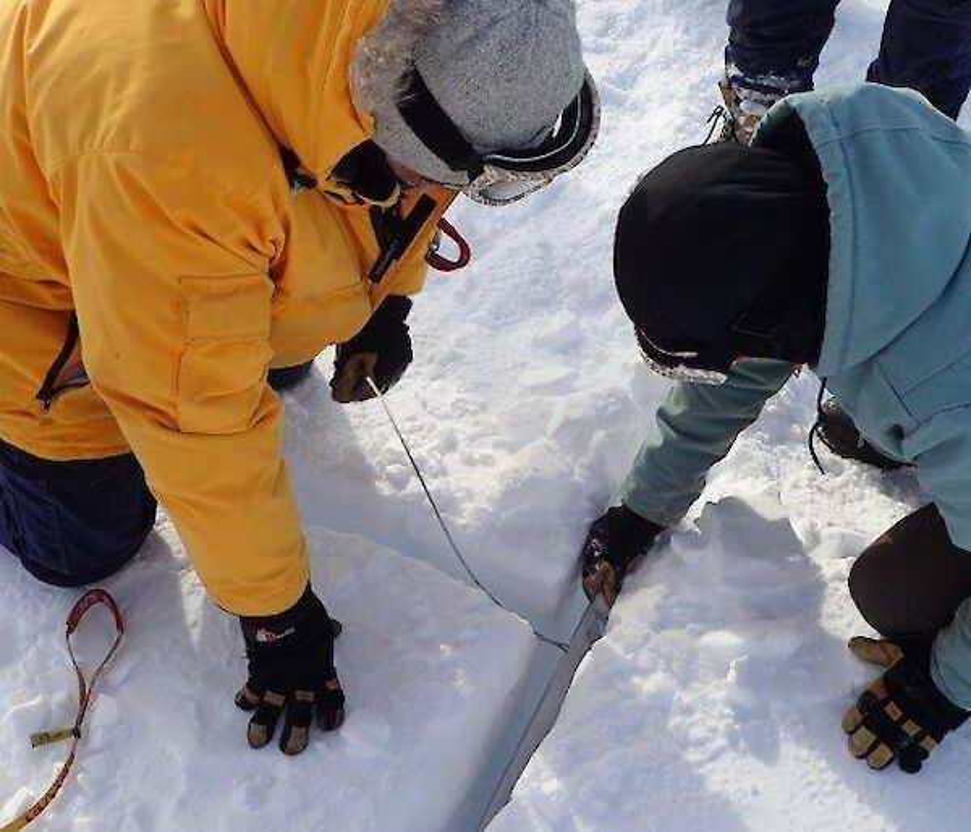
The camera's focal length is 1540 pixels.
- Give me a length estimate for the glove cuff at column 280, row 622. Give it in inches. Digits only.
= 4.3
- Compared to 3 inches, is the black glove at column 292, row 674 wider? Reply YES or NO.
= YES
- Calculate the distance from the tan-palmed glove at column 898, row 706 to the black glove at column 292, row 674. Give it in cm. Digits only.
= 77.0
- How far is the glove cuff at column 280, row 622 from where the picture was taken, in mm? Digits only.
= 1922
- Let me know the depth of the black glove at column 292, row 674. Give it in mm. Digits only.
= 1970
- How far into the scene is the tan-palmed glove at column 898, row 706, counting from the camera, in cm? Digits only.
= 193.9
